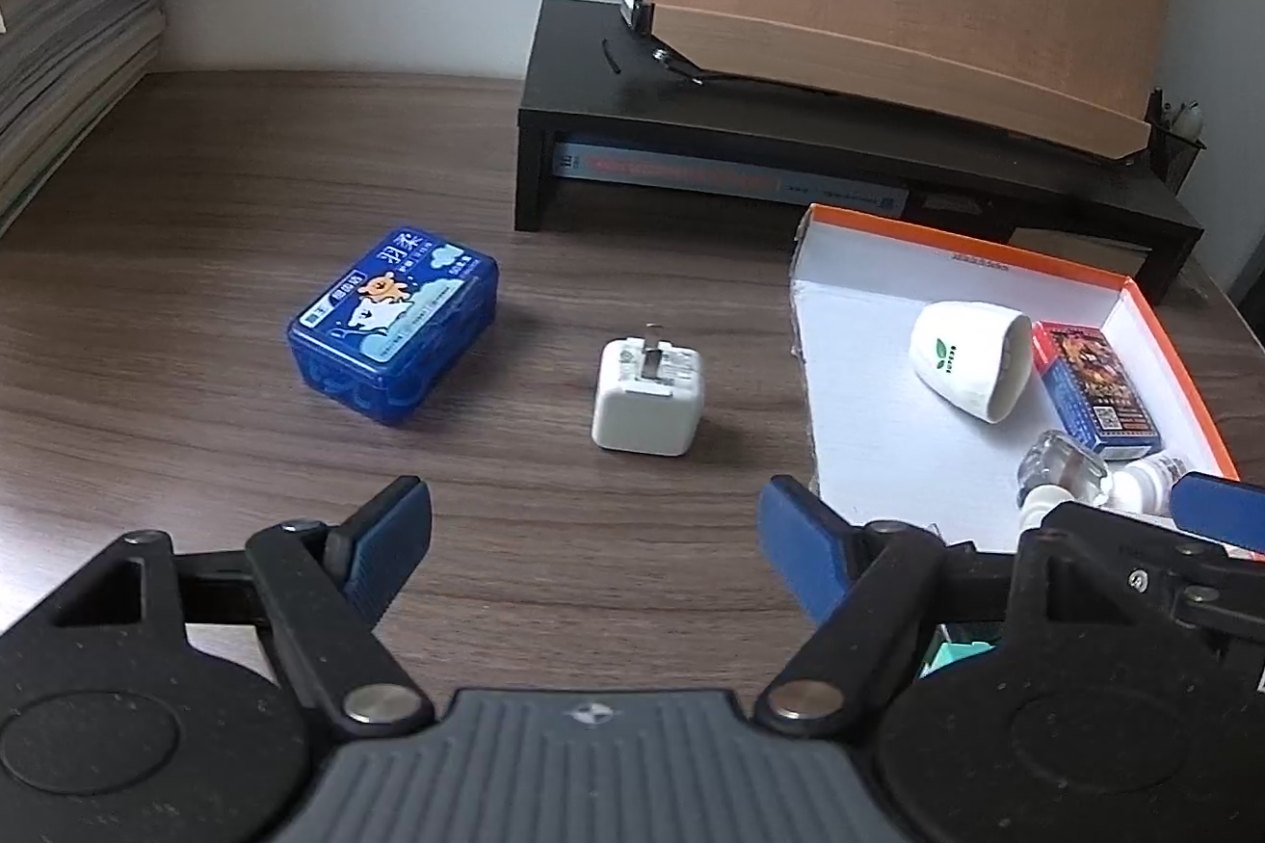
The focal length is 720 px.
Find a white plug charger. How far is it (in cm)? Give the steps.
Pixel: (649, 395)
Endpoints: (595, 390), (704, 402)
Apparent span = √((704 - 595)² + (402 - 390)²) = 110 px
True span ≈ 4.2 cm
Depth = focal length · true span / apparent span = 720 · 4.2 / 110 = 27.5 cm
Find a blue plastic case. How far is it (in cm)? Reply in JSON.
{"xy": [393, 331], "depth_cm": 28.5}
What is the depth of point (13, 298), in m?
0.310
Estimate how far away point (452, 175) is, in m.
0.435
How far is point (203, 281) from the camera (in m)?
0.340
